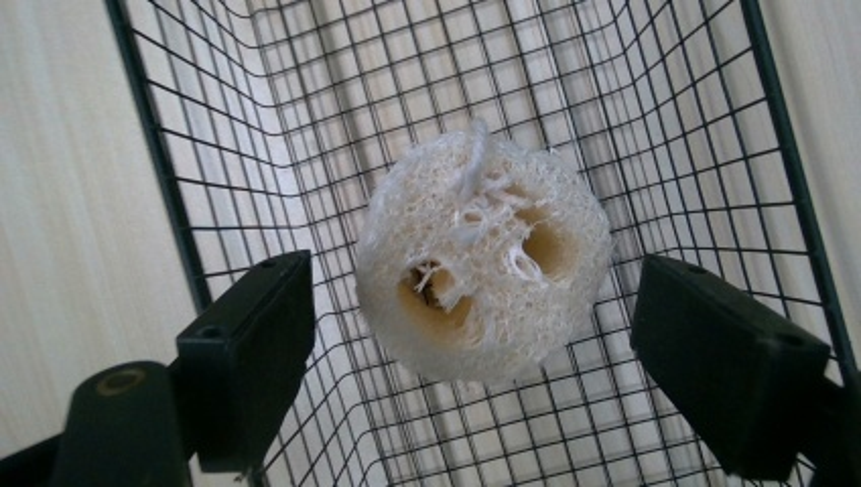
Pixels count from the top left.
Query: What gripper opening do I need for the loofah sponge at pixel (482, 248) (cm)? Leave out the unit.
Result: 5.8
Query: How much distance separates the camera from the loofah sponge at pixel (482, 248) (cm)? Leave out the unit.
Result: 10.3
